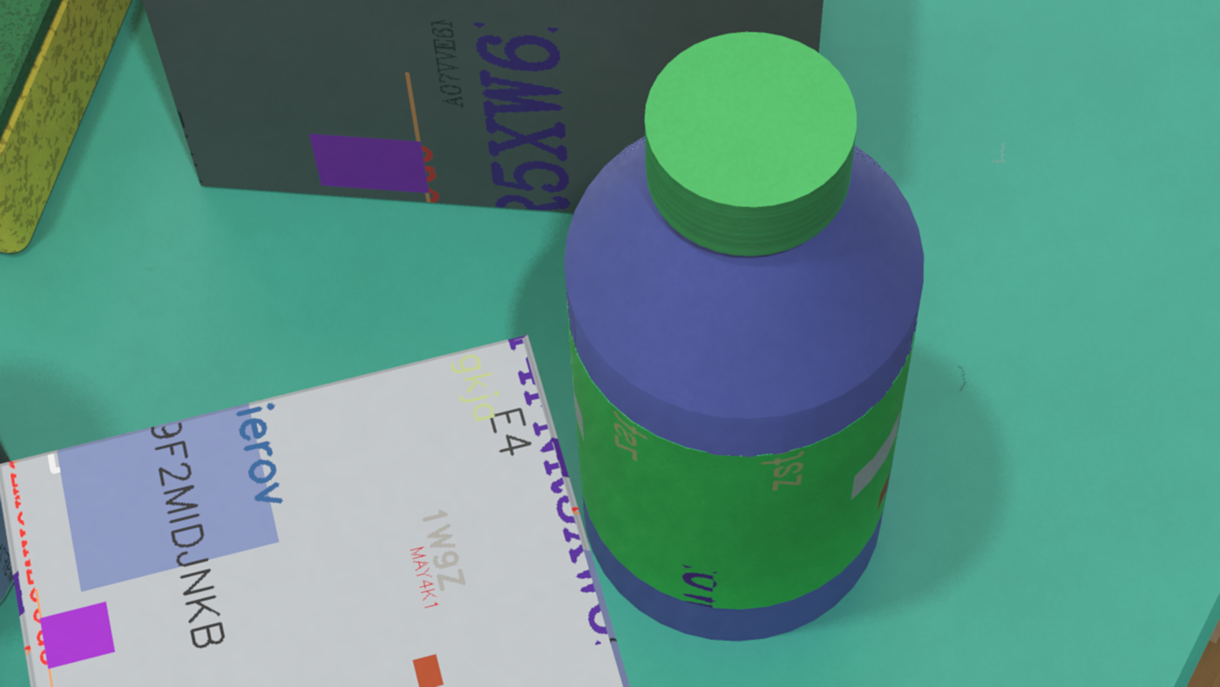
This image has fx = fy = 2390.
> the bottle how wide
5.4 cm
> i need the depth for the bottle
35.2 cm
